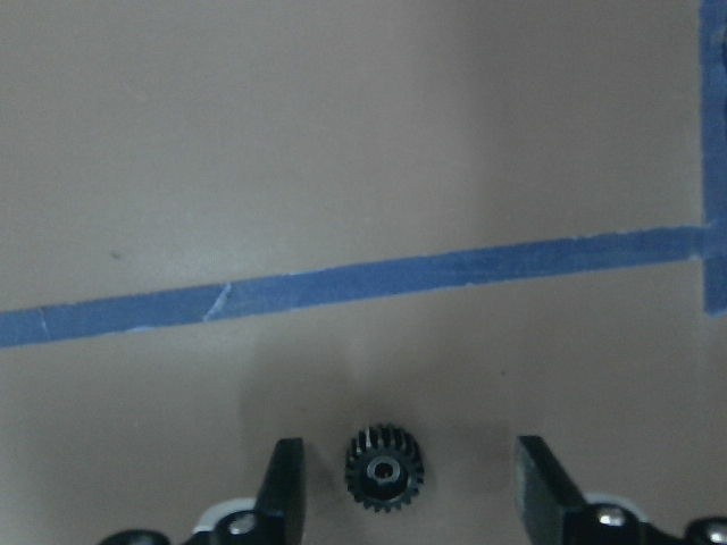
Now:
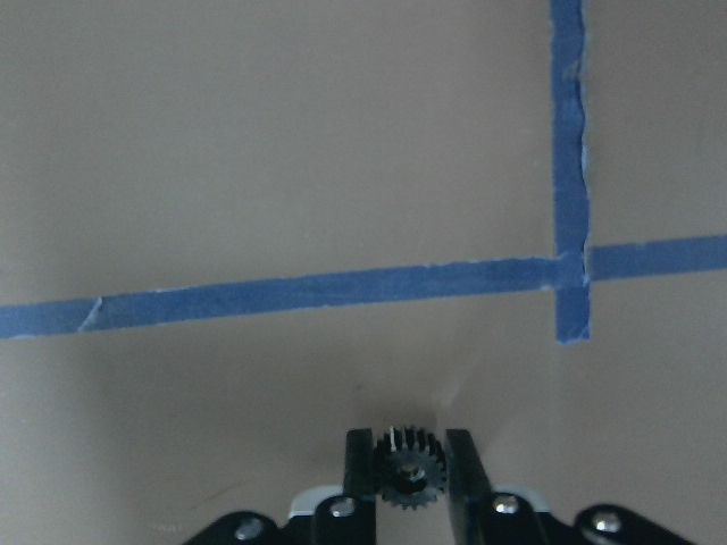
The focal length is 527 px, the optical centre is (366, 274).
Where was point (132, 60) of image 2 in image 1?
[273, 29]
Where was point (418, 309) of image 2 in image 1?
[565, 284]
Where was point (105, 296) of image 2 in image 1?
[234, 282]
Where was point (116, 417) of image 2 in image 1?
[240, 415]
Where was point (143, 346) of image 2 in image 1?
[273, 335]
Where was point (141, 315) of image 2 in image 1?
[272, 300]
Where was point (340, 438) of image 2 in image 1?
[480, 428]
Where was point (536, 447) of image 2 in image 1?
[683, 428]
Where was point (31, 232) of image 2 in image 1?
[155, 213]
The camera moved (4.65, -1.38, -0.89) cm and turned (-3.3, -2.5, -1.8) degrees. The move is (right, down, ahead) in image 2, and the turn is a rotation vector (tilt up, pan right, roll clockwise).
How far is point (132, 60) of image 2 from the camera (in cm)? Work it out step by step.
In image 1: (273, 29)
Lens distortion: small
With the camera's turn undone = (273, 29) rotated by (3.3, 2.5, 1.8) degrees = (303, -10)
Parallax in x = 303 − 132 = 171 px
Pixels from centre = 303 − 366 = -63 px
Depth = (focal length × move right − pixels from centre × move ahead) ÷ parallax = (527 × 4.65 − (-63) × (-0.89)) ÷ 171 = (2450.55 − 56.07) ÷ 171 = 2394.48 ÷ 171 = 14.0 cm
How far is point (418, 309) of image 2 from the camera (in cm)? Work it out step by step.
In image 1: (565, 284)
Lens distortion: small
With the camera's turn undone = (565, 284) rotated by (3.3, 2.5, 1.8) degrees = (592, 260)
Parallax in x = 592 − 418 = 174 px
Pixels from centre = 592 − 366 = 226 px
Depth = (focal length × move right − pixels from centre × move ahead) ÷ parallax = (527 × 4.65 − 226 × (-0.89)) ÷ 174 = (2450.55 − (-201.14)) ÷ 174 = 2651.69 ÷ 174 = 15.2 cm
